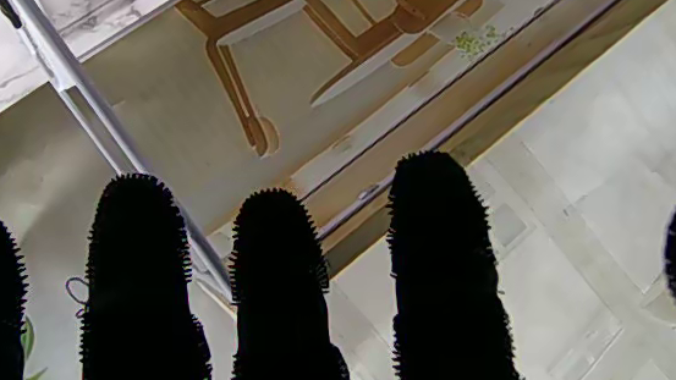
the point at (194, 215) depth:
28.2 in
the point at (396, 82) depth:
31.7 in
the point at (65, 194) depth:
26.9 in
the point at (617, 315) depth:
29.1 in
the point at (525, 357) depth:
27.8 in
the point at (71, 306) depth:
26.2 in
